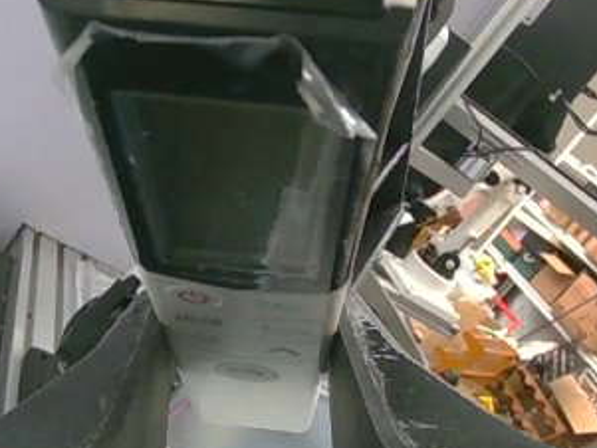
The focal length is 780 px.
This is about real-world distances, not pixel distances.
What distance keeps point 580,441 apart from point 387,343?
12.409ft

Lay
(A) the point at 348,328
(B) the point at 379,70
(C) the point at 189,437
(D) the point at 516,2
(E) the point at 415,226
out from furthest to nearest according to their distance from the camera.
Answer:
(E) the point at 415,226 → (D) the point at 516,2 → (C) the point at 189,437 → (A) the point at 348,328 → (B) the point at 379,70

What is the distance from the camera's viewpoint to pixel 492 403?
3450 mm

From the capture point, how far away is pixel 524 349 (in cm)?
402.2

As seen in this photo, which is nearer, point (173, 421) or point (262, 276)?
point (262, 276)

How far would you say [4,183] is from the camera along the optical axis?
2.665ft

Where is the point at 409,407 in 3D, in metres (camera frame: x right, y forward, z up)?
(0.012, 0.089, -0.021)

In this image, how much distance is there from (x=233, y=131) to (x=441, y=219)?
4.881 ft

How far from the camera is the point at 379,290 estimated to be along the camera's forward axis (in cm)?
129.3

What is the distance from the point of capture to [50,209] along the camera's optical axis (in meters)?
0.84

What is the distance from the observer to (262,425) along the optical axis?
17.2cm

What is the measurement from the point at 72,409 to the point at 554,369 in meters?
4.09

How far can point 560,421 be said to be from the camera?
11.884 feet

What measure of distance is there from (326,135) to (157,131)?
1.7 centimetres

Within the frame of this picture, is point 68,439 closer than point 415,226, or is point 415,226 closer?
point 68,439

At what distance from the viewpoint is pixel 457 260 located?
5.067 feet

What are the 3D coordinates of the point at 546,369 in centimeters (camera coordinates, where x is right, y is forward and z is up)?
(121.0, 389.0, -70.9)

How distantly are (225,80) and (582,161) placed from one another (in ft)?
15.35

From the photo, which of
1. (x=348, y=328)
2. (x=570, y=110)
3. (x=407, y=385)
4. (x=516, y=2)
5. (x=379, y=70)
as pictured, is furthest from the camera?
(x=570, y=110)

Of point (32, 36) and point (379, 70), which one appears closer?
point (379, 70)

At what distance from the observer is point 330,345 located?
0.13 m

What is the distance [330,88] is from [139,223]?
0.04 meters

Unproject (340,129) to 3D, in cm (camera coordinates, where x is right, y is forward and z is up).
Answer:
(0.4, 7.3, 0.9)
